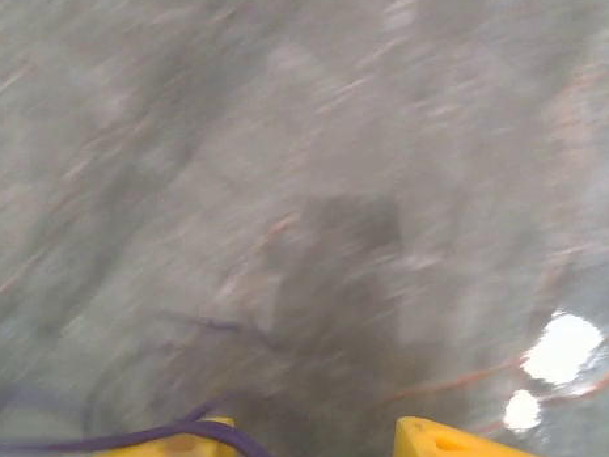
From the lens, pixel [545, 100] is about 10 cm away.
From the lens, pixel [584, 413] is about 10 cm away.
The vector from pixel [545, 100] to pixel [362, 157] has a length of 4 cm.
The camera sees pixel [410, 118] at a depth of 11 cm.
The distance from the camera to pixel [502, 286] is 10 cm.
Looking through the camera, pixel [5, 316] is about 11 cm away.
